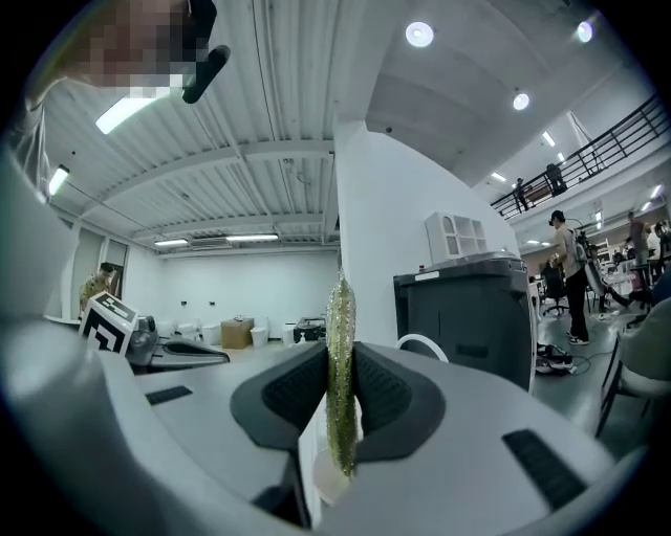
### depth from camera for the scrubber at (340,347)
Roughly 0.10 metres

### I want the one farther from the camera, the point at (242,321) or the point at (375,176).
The point at (242,321)

### does the camera sit more than 4 metres from the point at (449,233)
(Y/N)
N

### The point at (298,398) is how far from the camera?
Roughly 0.07 metres

### I'd like to know which is nearer the camera: the point at (309,270) or the point at (409,282).
The point at (409,282)

### More than 3 metres between the camera and the point at (271,269)? (Y/N)
Y

### Next, the distance between the point at (242,321) and the point at (271,269).
Roughly 1.58 metres

